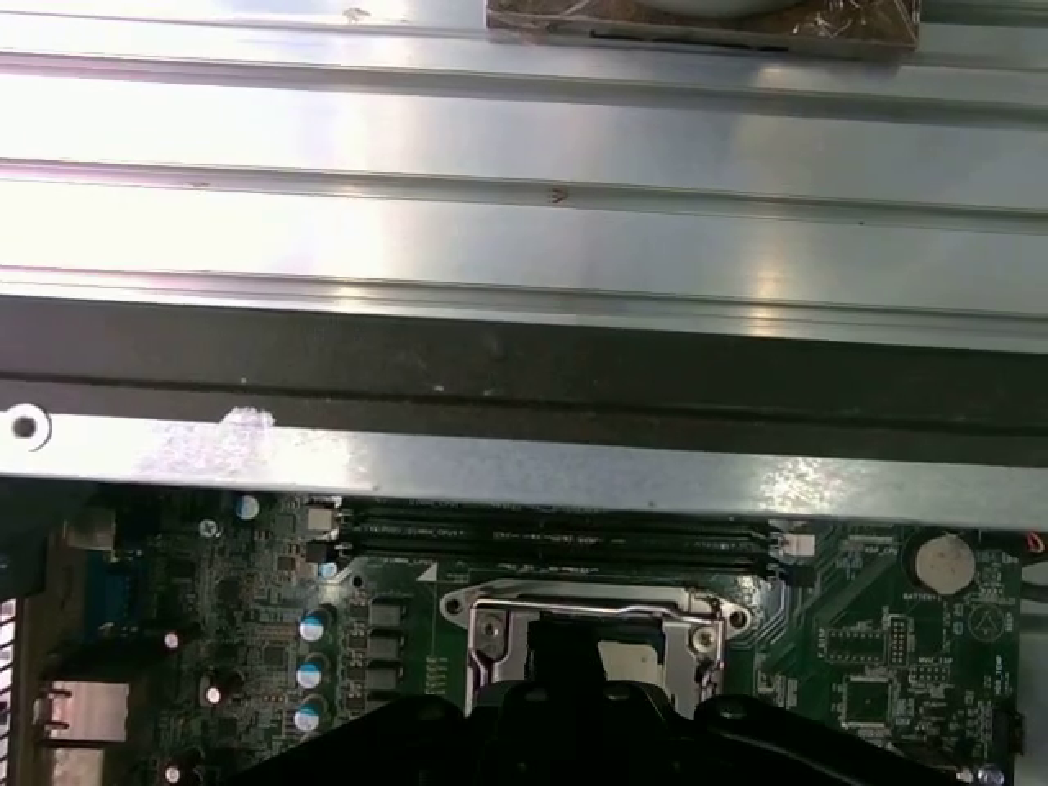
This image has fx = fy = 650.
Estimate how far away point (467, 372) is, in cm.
6.5
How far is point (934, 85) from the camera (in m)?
0.246
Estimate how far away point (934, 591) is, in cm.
21.2
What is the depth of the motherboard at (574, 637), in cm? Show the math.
Real size ≈ 30.6 cm
Edge pixels: (66, 637), (1017, 637)
Apparent size = 1017 − 66 = 951 px
Distance = focal length × real size ÷ apparent size = 650 × 30.6 ÷ 951 = 20.9 cm
